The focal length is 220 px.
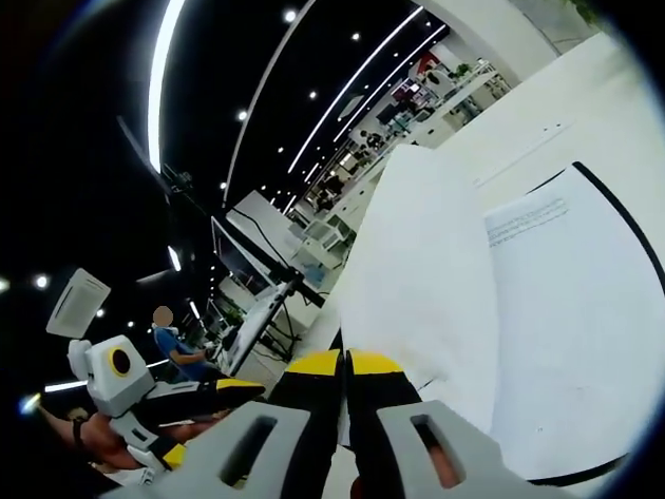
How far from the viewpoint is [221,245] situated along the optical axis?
0.603m

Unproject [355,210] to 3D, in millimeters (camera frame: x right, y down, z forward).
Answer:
(287, -498, 2804)

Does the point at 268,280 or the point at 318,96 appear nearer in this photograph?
the point at 268,280

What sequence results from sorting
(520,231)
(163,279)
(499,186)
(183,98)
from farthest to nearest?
(183,98), (163,279), (499,186), (520,231)

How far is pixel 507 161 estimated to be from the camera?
299mm

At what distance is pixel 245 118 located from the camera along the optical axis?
103.10 inches

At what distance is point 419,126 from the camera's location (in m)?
2.434

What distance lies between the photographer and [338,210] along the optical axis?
3064mm

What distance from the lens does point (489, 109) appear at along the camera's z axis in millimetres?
582

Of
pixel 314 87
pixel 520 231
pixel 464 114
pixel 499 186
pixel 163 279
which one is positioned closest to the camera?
pixel 520 231

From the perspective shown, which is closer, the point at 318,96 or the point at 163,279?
the point at 163,279

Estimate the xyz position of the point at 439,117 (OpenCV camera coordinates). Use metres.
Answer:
(1.038, -1.309, 1.732)

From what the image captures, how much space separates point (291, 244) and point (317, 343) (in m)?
4.188

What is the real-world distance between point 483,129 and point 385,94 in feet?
20.563

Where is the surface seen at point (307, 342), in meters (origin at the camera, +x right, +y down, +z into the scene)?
(-0.062, 0.229, 0.515)

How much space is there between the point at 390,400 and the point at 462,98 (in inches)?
96.68

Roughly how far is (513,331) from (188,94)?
319.3 cm

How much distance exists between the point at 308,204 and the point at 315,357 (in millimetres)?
5590

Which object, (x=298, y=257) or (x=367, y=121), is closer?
(x=298, y=257)

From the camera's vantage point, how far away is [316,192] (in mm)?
5366

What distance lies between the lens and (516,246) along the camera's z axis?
0.582 feet

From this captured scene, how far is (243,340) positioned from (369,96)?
658.7 cm

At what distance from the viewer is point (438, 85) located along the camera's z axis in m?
2.957
